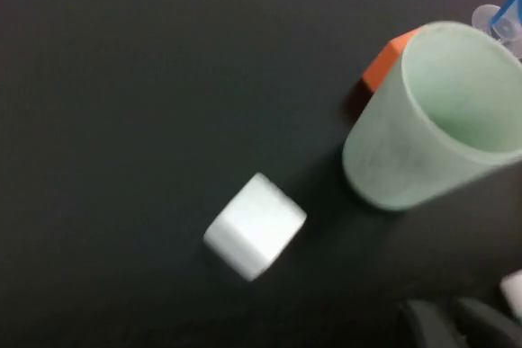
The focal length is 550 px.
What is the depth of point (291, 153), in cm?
34.3
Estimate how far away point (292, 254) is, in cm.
31.1
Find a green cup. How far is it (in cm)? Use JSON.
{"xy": [423, 133], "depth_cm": 26.1}
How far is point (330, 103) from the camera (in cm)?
36.9
